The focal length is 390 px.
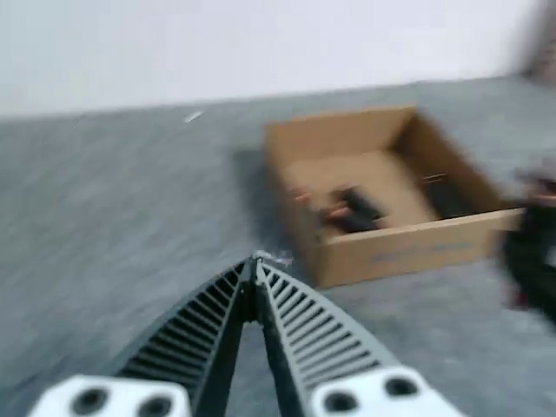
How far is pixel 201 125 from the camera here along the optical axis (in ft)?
1.483

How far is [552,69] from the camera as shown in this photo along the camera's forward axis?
0.555 meters

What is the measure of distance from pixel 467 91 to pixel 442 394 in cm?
46.2

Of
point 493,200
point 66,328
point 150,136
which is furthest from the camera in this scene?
point 150,136

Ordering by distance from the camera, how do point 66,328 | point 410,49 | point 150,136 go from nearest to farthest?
1. point 66,328
2. point 150,136
3. point 410,49

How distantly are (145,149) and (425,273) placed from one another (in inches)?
11.56

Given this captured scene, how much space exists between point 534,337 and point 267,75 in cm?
36.9

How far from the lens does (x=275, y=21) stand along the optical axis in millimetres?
430

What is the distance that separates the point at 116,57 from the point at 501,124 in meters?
0.457

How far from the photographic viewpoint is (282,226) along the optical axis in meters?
0.333

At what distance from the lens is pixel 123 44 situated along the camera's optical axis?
401 millimetres

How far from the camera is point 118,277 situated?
0.285m

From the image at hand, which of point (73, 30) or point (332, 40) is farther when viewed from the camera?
point (332, 40)

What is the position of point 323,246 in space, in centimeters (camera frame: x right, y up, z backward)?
(2.9, -2.3, -24.6)

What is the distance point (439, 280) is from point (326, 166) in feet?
0.508

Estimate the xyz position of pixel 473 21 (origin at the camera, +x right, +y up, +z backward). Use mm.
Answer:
(249, 239, -500)

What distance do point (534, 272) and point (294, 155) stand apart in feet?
0.856

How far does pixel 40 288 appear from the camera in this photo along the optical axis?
0.274 meters

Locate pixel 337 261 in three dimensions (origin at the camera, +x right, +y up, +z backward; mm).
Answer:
(39, -35, -258)

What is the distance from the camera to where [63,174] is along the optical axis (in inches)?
14.58

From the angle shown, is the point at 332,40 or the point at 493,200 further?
the point at 332,40

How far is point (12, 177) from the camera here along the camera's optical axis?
0.361m

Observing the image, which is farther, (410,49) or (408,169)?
(410,49)
